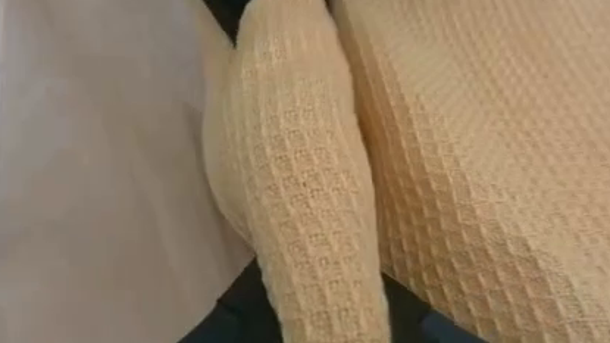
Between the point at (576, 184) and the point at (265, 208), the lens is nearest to the point at (265, 208).
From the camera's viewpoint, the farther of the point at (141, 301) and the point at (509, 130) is the point at (509, 130).
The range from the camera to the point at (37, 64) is six inches.
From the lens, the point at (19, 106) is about six inches away.
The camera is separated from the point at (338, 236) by three inches.
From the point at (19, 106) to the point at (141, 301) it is three inches.
